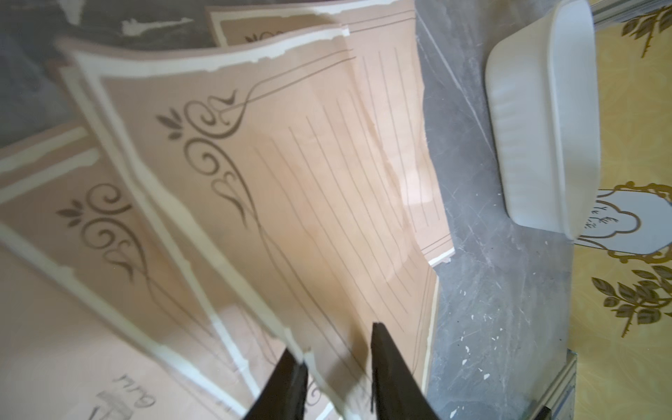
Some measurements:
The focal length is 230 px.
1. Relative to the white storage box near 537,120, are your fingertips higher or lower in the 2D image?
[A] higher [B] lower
B
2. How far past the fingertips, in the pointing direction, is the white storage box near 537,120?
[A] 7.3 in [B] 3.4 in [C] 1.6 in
A
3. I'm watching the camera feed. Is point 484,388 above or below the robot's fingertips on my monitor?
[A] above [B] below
B
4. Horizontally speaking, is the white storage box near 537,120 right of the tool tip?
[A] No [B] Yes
B
